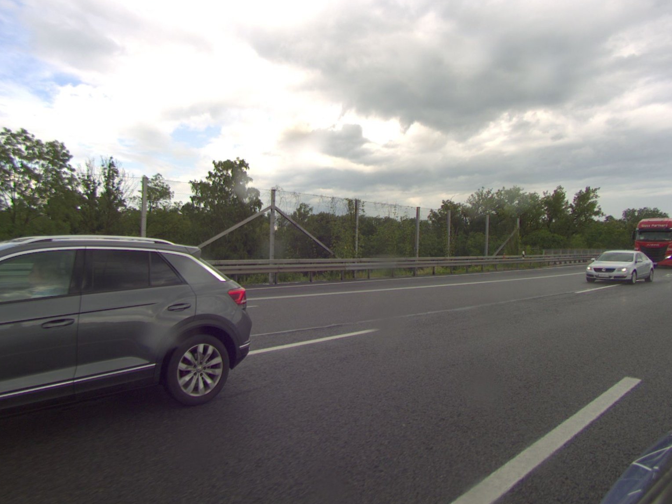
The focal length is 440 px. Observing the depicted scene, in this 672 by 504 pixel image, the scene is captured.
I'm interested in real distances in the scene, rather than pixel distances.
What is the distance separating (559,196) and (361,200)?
219 feet

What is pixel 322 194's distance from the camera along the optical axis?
22530 mm

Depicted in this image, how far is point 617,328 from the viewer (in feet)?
28.2

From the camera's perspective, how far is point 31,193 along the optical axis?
3925cm

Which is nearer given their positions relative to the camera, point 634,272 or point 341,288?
point 341,288

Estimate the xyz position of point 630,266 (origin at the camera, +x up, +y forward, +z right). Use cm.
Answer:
(-61, 1999, 1262)

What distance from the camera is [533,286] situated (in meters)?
17.3

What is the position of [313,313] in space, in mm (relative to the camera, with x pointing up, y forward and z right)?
(-1312, 9669, -512)

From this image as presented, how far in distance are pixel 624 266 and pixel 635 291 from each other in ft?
16.4

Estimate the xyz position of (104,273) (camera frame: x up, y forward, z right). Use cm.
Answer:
(-17, 358, -199)

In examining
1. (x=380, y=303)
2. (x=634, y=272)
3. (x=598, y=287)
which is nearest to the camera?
(x=380, y=303)

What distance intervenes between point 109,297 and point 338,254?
799 inches

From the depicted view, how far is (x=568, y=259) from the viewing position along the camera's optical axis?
42.6 m

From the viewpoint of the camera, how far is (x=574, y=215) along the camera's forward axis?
7713 cm

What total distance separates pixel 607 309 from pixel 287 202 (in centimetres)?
1379

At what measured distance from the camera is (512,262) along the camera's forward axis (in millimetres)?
34244

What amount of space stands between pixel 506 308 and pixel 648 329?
2917 millimetres

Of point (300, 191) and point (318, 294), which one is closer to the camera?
point (318, 294)

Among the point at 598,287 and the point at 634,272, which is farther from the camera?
the point at 634,272

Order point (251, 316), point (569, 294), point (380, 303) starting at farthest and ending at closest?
point (569, 294), point (380, 303), point (251, 316)

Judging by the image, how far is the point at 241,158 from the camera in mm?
55946

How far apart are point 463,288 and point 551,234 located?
66.6m

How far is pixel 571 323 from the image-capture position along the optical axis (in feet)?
29.2
